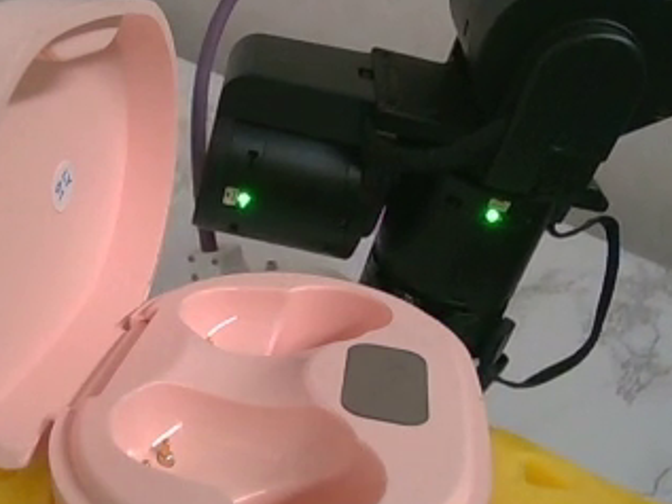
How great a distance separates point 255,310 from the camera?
0.344ft

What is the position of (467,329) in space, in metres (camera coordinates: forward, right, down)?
(0.318, 0.049, 0.029)

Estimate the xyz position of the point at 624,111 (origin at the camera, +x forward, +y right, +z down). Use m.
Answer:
(0.252, 0.085, -0.042)

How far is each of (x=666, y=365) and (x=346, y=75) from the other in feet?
1.344

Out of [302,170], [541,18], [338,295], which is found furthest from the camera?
[302,170]

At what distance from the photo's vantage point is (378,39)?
31.90 inches

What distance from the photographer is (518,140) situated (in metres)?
0.259

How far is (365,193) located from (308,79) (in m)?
0.044

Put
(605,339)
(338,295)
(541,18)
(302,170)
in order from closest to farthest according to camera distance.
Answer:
(338,295) → (541,18) → (302,170) → (605,339)

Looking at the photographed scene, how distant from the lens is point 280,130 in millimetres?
282

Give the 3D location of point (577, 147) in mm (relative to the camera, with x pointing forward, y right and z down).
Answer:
(261, 73, -32)

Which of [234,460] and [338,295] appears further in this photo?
[338,295]

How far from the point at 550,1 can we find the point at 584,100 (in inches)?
1.21

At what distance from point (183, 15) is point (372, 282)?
0.660 meters

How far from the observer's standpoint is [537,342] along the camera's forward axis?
59.1cm

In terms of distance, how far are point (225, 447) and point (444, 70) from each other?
247 millimetres

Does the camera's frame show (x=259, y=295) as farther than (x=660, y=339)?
No

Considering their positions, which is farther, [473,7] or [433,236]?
[433,236]

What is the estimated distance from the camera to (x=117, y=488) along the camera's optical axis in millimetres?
70

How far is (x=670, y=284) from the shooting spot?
68.6 centimetres

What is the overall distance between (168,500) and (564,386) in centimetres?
52.0

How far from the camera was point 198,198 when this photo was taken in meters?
0.285

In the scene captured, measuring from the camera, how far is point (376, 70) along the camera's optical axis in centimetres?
29.7
